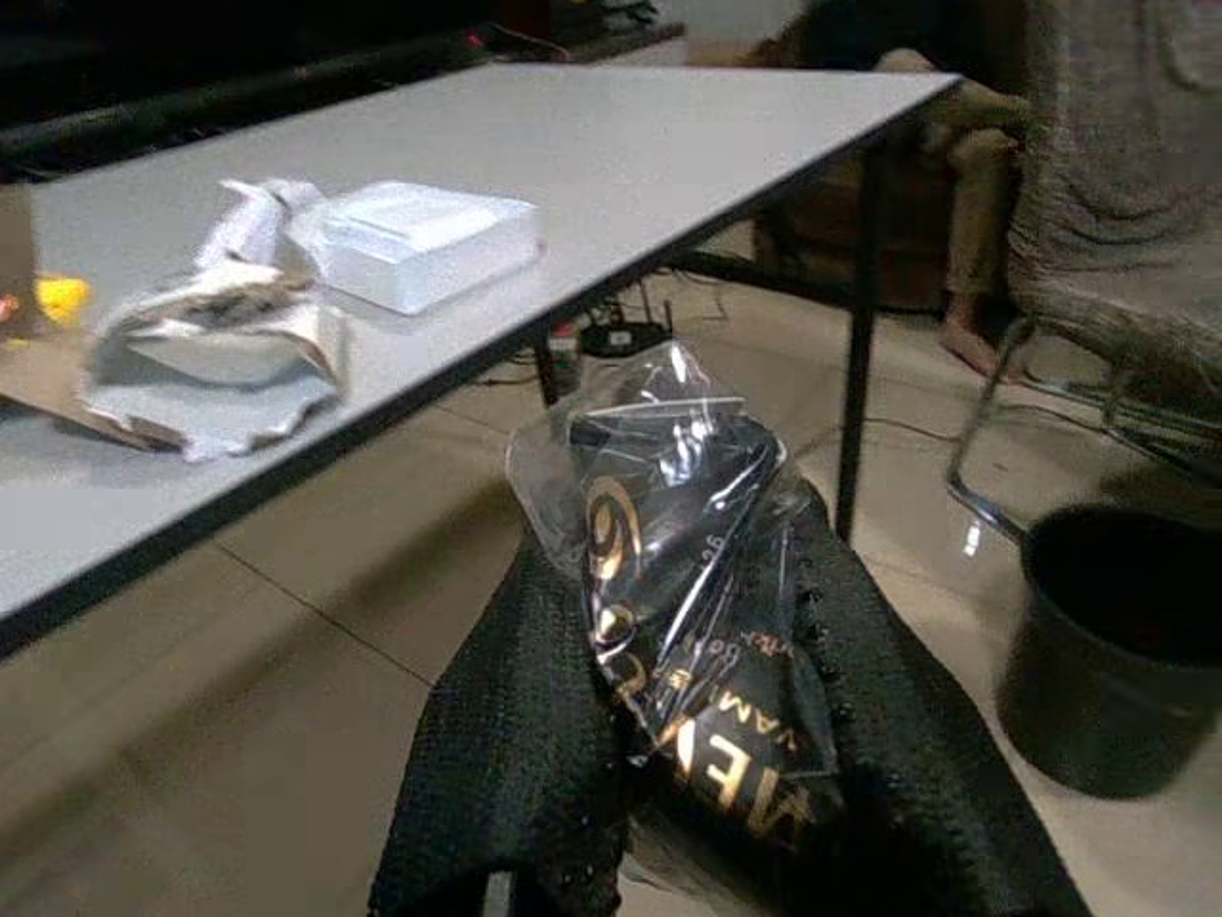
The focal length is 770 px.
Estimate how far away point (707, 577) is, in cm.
7.0
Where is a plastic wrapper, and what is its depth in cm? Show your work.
Position in the image: (659, 495)
Opposite edges: (597, 660), (793, 579)
Size in the image = √((793 - 597)² + (660 - 579)²) = 212 px
Actual size ≈ 2.0 cm
Distance from the camera = focal length × actual size / size in the image = 770 × 2.0 / 212 = 7.3 cm
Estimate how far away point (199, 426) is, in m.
0.311
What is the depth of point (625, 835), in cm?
6.5
